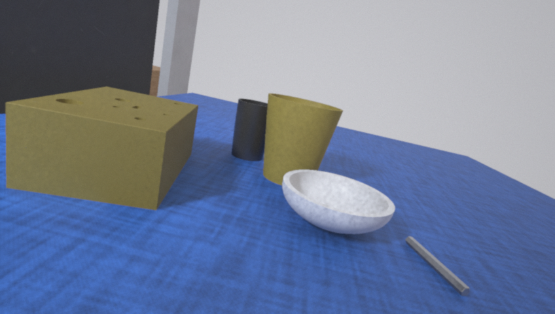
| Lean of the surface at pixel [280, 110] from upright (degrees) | 8 |
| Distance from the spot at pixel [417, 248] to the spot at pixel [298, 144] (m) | 0.14 |
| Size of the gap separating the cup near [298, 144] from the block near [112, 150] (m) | 0.07 |
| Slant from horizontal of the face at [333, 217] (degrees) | 79 |
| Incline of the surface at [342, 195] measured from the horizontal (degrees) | 47 |
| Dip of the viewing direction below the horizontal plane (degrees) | 15 |
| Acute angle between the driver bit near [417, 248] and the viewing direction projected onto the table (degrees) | 15 |
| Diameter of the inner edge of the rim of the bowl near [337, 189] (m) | 0.08 |
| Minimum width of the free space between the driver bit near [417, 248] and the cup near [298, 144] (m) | 0.11 |
